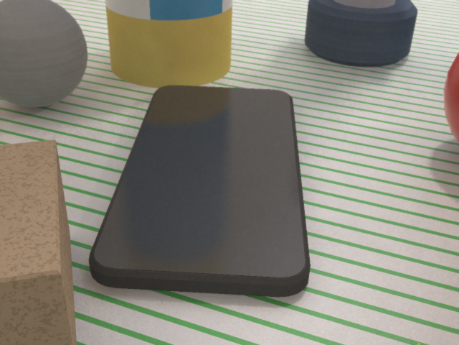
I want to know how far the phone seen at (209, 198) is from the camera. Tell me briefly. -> I'd say 0.224 meters.
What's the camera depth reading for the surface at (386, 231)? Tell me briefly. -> Close to 0.223 meters.
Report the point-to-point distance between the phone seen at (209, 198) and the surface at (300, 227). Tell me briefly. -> About 0.039 meters.
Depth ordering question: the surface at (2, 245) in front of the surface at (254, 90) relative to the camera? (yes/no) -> Yes
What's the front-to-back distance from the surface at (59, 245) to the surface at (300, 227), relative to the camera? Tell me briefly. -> Approximately 0.062 meters.
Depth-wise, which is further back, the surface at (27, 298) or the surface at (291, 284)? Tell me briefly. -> The surface at (291, 284), I'd say.
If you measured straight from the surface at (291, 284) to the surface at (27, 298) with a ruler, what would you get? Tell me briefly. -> They're about 0.084 meters apart.
